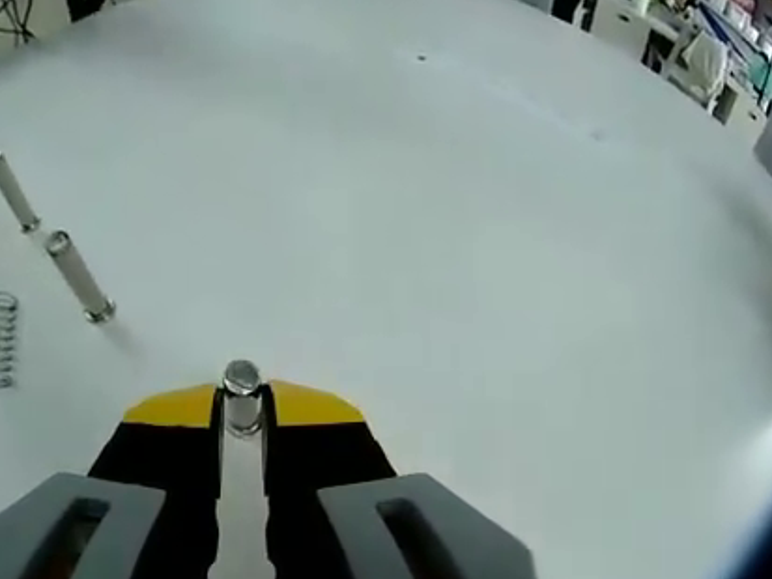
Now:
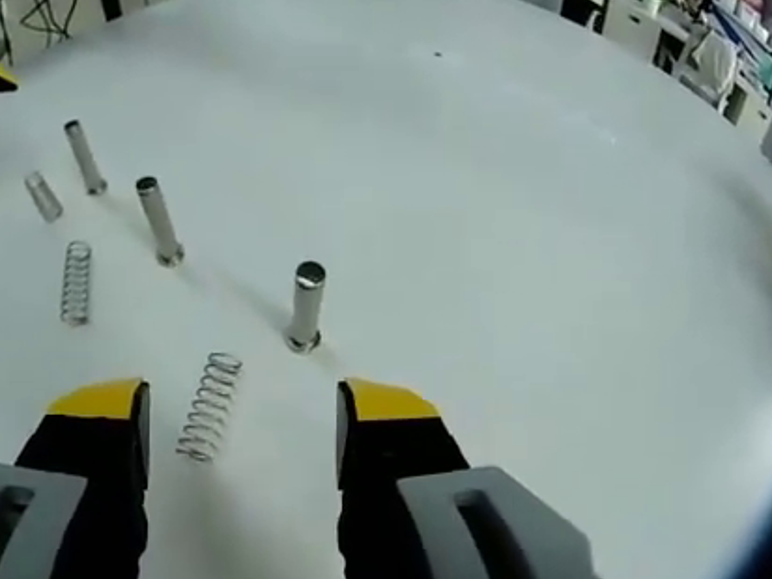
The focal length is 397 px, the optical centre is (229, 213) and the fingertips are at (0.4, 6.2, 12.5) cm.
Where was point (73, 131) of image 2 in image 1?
[0, 168]
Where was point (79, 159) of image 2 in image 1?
[7, 197]
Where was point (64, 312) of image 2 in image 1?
out of view
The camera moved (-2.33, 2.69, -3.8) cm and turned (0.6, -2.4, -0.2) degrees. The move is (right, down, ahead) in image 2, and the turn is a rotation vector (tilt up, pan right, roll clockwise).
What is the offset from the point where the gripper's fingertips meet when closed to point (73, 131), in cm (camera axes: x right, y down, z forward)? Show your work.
In image 1: (0, 168)
Lens distortion: too large to triangulate
Estimated depth ≈ 24.6 cm
Right of the camera ≈ -10.4 cm
Down from the camera ≈ -5.4 cm
Offset = (right, down, depth) − fingertips = (-10.4, -5.4, 24.6) − (0.4, 6.2, 12.5) = (-10.8, -11.6, 12.1) cm
Would closing now pinch that exact spot? no
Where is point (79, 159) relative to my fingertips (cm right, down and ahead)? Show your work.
In image 1: (7, 197)
Lens distortion: too large to triangulate
Estimated depth ≈ 26.0 cm
Right of the camera ≈ -10.4 cm
Down from the camera ≈ -3.7 cm
Offset = (right, down, depth) − fingertips = (-10.4, -3.7, 26.0) − (0.4, 6.2, 12.5) = (-10.8, -9.9, 13.5) cm
Would closing now pinch that exact spot? no
